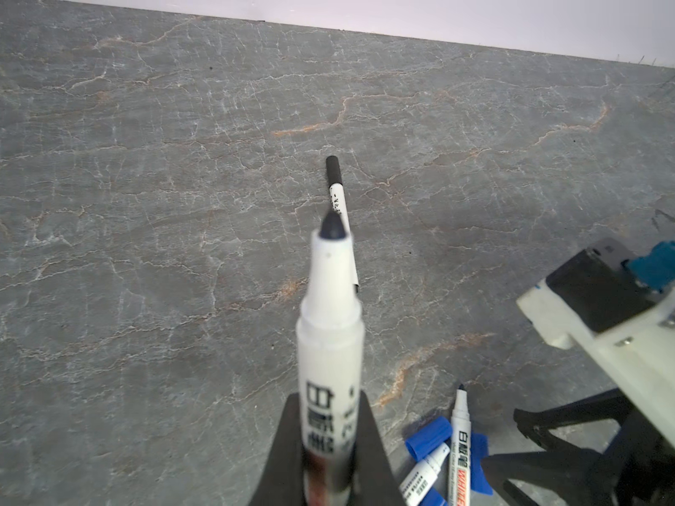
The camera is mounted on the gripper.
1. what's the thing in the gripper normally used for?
It's a marker, normally used for writing or drawing.
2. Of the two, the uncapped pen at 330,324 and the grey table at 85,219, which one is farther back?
the grey table
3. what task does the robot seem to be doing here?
picking up and moving markers
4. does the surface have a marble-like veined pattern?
Yes, it's grey with pale and brownish veins.
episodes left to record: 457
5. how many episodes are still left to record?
There are 457 episodes left to record.
